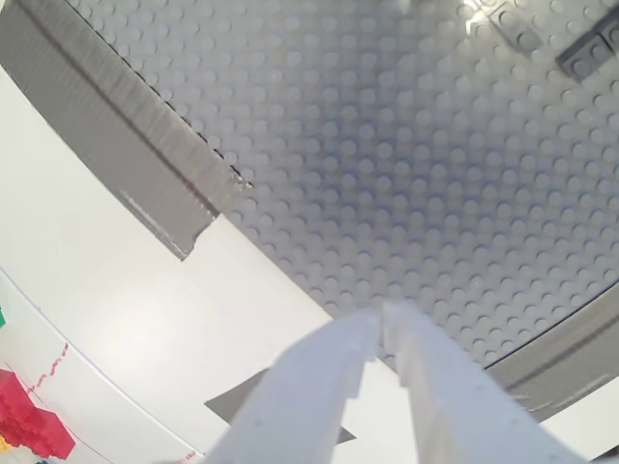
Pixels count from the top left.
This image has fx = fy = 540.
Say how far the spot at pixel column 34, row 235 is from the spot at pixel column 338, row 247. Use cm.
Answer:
15.0 cm
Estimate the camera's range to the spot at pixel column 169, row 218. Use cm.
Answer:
19.2 cm
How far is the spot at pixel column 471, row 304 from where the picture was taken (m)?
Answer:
0.182 m
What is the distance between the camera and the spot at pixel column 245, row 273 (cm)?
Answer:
19.7 cm
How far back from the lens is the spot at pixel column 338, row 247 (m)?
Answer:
0.183 m
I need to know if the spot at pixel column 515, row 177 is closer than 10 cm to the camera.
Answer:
no
